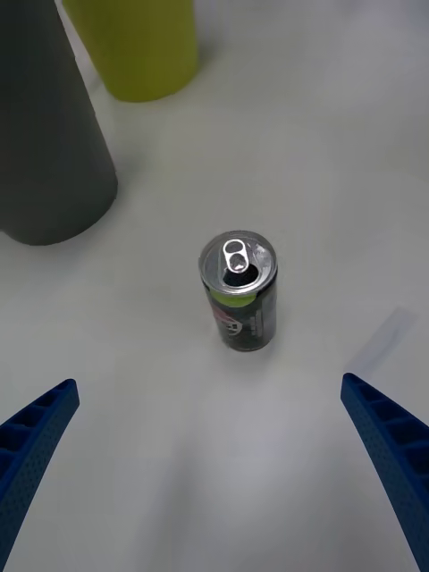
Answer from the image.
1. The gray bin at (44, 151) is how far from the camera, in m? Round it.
I'd estimate 0.32 m.
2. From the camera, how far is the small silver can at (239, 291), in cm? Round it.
Its depth is about 22 cm.
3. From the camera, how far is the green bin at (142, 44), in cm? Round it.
Depth: 46 cm.
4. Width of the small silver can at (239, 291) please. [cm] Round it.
I'd say 5 cm.
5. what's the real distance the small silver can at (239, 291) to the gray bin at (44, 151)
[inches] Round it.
About 9 in, straight-line.
